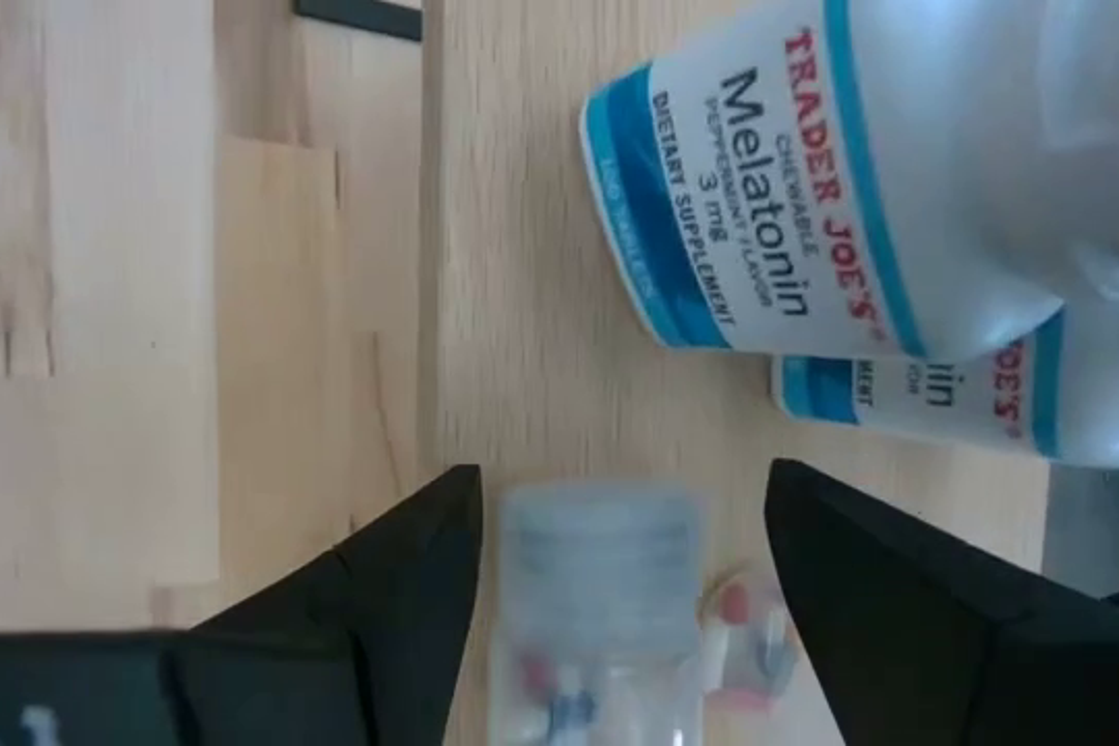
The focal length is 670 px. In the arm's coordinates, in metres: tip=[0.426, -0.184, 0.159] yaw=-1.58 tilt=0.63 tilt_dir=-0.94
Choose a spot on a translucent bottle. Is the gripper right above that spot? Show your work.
Translucent bottle: at (595, 581)
Where the gripper would land: (580, 479)
Gap right in the picture ≈ 0.002 m
Gap up in the picture ≈ -0.018 m
Picture right, in the arm's axes = (cos(yaw), sin(yaw)) = (cos(-1.58), sin(-1.58)) = (-0.009, -1.000)
Picture up, in the arm's axes = (-sin(yaw), cos(yaw)) = (1.000, -0.009)
Move = gap right × picture right + gap up × picture up = 0.002 × (-0.009, -1.000) + (-0.018) × (1.000, -0.009) = (-0.018, -0.002) m
New position = tip + move = (0.426, -0.184) + (-0.018, -0.002) = (0.408, -0.186) m
Distance to move = √((-0.018)² + (-0.002)²) = 0.018 m
Lined up (within 0.02 m)? 0.018 < 0.02, so yes
